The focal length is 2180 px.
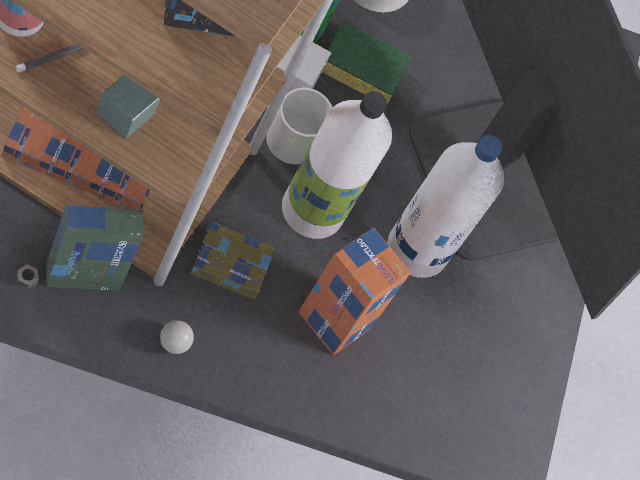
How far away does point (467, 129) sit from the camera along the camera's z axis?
119.55 inches

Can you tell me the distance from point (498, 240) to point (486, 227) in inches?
0.95

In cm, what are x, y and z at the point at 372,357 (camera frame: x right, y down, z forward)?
(6.9, 15.5, 286.8)

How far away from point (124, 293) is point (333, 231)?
0.981ft

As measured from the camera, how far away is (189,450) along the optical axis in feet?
11.148

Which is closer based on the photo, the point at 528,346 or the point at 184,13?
the point at 184,13

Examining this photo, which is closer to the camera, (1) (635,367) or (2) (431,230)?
(2) (431,230)

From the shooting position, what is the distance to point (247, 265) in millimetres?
2850

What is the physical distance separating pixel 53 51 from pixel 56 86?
1.92 inches

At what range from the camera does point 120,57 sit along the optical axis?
2.476 metres

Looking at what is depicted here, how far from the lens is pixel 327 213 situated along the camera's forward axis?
2.848m

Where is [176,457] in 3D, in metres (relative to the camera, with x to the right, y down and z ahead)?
(-0.223, 0.338, 3.388)

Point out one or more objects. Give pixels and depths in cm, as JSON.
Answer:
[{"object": "pen", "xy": [48, 58], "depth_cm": 267.6}, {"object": "monitor", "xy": [562, 136], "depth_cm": 277.4}]

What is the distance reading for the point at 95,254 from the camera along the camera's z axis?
2709 millimetres

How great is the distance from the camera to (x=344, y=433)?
2.813 metres

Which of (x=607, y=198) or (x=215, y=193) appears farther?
(x=215, y=193)

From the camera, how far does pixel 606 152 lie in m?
2.676

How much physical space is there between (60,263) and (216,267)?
0.718 feet
